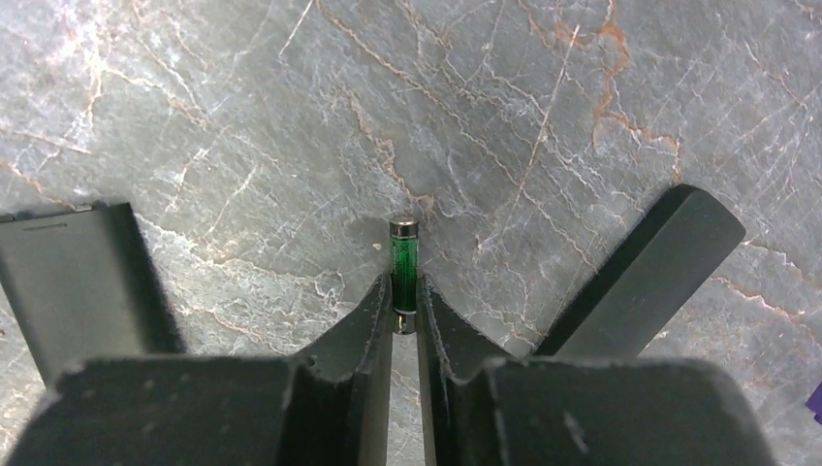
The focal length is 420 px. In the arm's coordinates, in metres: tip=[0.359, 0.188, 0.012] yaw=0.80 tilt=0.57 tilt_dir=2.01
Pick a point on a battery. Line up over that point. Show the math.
Battery: at (403, 223)
Spot straight below the gripper: (404, 281)
Gap right in the image ≈ 0.000 m
Gap up in the image ≈ 0.023 m
Image right, in the arm's axes = (cos(yaw), sin(yaw)) = (cos(0.80), sin(0.80)) = (0.697, 0.717)
Image up, in the arm's axes = (-sin(yaw), cos(yaw)) = (-0.717, 0.697)
Move = gap right × image right + gap up × image up = 0.000 × (0.697, 0.717) + 0.023 × (-0.717, 0.697) = (-0.016, 0.016) m
Target = tip + move = (0.359, 0.188) + (-0.016, 0.016) = (0.343, 0.204) m
Length of the move = √((-0.016)² + 0.016²) = 0.023 m
Lined up to begin with (within 0.02 m)? 0.023 ≥ 0.02, so no
